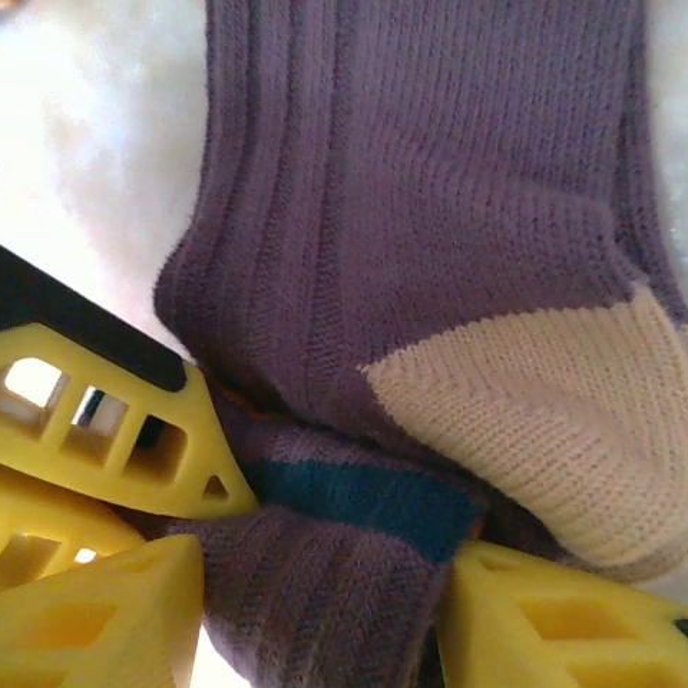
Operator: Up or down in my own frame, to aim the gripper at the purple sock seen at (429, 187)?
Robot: Up
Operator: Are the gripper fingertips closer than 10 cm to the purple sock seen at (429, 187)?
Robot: Yes
